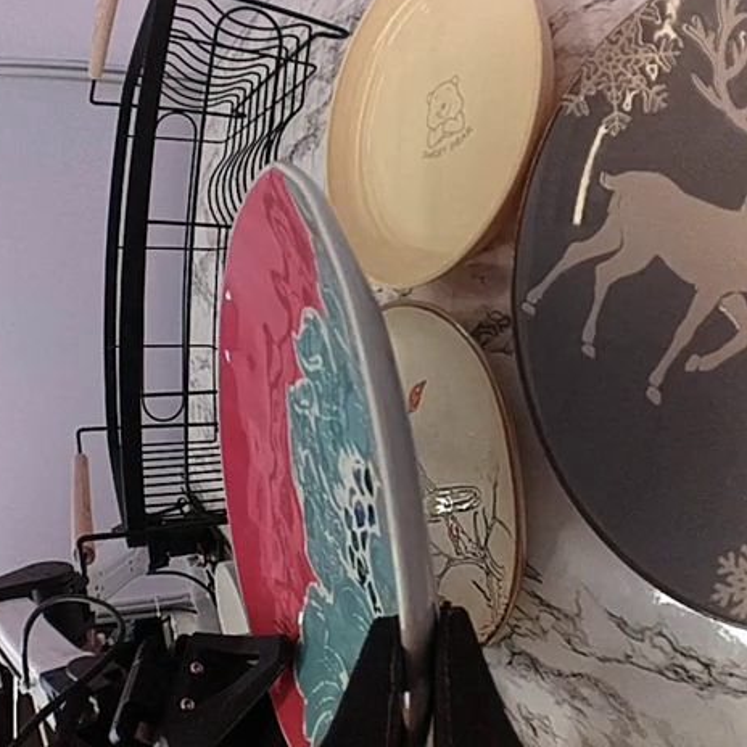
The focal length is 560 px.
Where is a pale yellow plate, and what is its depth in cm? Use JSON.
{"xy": [469, 472], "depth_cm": 26.9}
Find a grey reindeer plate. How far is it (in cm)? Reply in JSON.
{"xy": [723, 272], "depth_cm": 15.9}
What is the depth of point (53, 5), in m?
0.579
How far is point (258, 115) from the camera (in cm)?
57.9
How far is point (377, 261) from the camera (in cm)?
31.9
